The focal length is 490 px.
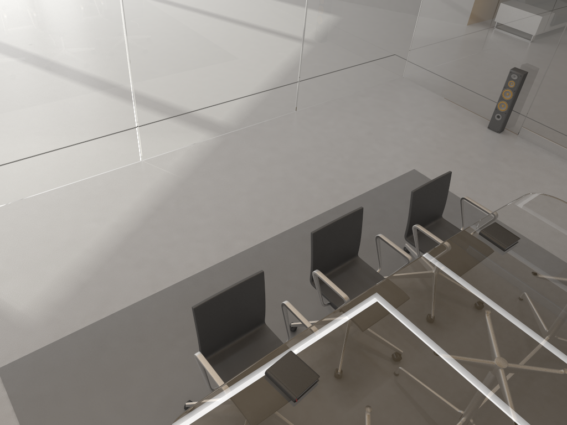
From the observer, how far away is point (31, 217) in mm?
3879

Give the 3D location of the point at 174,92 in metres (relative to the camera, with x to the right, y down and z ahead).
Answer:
(-0.98, -1.08, 4.40)

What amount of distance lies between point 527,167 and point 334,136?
78.8 inches

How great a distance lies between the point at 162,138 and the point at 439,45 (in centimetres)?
355

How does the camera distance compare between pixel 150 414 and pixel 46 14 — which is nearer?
pixel 150 414

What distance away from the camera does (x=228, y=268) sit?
362cm

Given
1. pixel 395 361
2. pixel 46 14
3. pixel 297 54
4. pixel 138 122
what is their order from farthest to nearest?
pixel 297 54
pixel 138 122
pixel 46 14
pixel 395 361

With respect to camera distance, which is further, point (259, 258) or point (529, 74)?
point (529, 74)

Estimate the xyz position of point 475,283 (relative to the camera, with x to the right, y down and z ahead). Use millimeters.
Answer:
(1054, 391, 2697)

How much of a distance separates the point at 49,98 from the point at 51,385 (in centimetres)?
212

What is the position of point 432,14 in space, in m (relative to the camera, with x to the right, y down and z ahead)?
(1.77, -2.36, 5.85)

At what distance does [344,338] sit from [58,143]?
2902 mm

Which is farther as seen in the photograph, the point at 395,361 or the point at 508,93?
the point at 508,93

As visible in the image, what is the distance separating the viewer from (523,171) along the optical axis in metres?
4.96

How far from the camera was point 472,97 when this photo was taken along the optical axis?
229 inches

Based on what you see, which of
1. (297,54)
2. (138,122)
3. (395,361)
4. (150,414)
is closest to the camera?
(395,361)

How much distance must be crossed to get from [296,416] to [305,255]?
1836 millimetres

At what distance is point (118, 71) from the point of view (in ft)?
13.0

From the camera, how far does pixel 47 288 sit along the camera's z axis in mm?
3355

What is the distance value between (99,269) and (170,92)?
173 cm

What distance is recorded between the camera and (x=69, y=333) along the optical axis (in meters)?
3.09

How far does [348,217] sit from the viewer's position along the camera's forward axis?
9.70 feet

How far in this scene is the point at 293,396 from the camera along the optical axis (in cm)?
206
